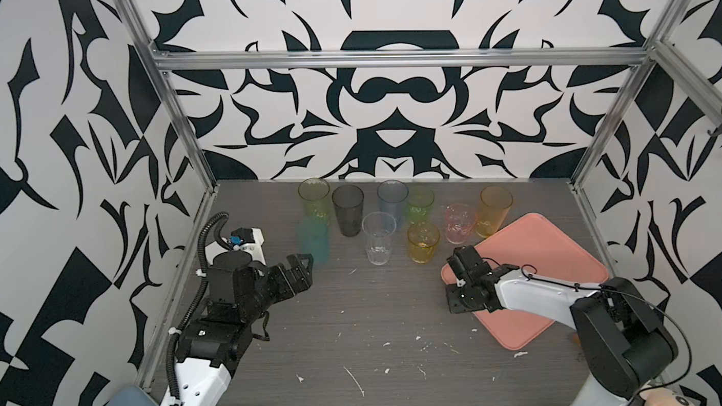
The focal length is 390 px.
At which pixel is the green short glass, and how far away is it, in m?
(419, 199), 1.074 m
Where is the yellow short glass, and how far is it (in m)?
(422, 237), 1.046 m
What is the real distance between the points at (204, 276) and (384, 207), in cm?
56.5
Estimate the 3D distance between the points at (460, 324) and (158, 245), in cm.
77.7
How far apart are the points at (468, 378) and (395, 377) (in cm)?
16.0
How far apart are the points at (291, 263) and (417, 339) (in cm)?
38.5
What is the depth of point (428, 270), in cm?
102.3
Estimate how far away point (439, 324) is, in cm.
94.1
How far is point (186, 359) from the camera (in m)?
0.508
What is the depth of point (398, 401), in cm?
82.8
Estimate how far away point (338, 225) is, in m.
1.098
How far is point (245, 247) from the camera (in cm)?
67.5
